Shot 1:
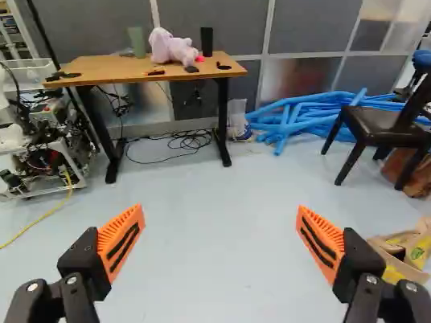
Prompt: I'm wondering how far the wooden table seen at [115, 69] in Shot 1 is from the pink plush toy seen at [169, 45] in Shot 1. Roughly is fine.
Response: approx. 33 centimeters

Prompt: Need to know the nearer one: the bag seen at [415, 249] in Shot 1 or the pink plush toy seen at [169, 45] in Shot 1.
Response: the bag

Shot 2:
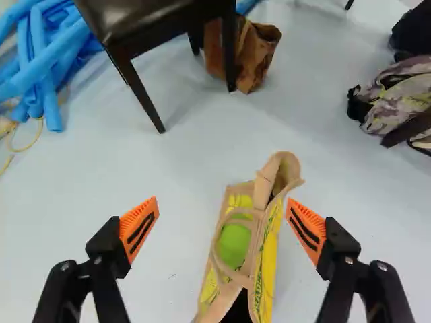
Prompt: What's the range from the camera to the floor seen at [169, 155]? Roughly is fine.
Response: approx. 74 centimeters

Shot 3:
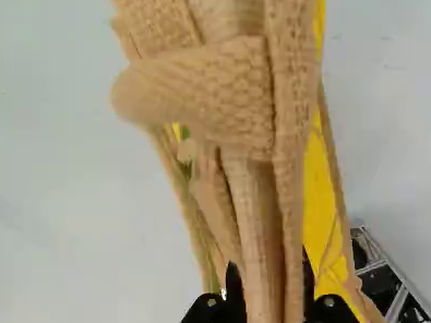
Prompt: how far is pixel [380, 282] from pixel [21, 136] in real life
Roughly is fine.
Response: approx. 117 centimeters

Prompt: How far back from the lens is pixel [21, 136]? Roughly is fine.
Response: approx. 102 centimeters

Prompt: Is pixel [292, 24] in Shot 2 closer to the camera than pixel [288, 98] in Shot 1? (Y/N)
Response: Y

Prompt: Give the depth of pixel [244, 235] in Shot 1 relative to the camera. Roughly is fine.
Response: approx. 107 centimeters

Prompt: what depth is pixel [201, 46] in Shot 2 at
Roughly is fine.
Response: approx. 95 centimeters

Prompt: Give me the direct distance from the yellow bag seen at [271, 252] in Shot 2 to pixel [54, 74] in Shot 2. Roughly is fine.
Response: approx. 125 centimeters

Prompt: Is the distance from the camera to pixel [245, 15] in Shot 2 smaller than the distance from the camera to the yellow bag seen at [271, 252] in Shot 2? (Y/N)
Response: N

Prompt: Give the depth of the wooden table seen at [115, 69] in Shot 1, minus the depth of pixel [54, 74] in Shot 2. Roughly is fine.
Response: 31 centimeters

